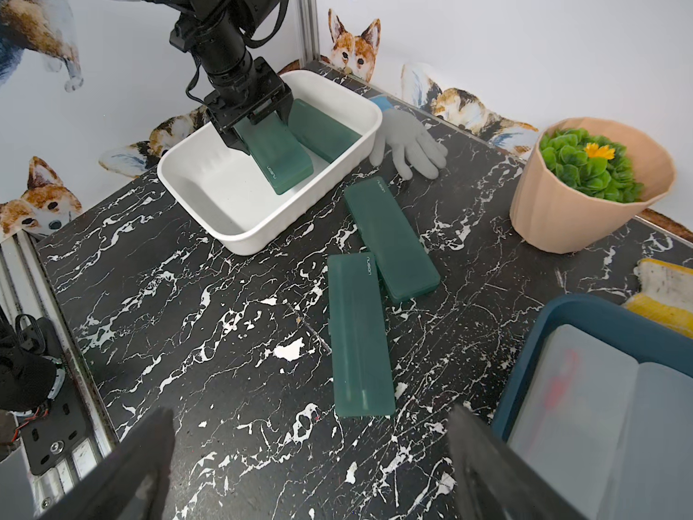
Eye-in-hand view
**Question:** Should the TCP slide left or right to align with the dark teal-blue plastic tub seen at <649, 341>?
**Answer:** right

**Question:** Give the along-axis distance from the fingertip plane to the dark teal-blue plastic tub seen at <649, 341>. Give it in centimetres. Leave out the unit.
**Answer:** 18.1

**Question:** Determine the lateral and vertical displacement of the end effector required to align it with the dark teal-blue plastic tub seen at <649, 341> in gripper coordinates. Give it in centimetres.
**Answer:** 34.1 to the right, then 13.3 down

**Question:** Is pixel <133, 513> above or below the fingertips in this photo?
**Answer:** below

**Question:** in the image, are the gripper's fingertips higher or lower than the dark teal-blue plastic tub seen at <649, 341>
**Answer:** lower

